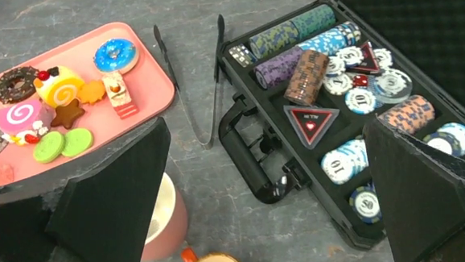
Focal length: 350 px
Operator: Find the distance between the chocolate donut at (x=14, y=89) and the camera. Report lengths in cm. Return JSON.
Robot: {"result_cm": 50.1}
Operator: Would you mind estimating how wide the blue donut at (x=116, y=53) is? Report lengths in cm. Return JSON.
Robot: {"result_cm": 6.5}
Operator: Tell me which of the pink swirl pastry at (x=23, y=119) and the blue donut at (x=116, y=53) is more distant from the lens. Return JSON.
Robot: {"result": "blue donut"}
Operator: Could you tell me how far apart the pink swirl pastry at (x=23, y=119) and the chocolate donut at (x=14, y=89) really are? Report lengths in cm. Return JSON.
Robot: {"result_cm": 6.7}
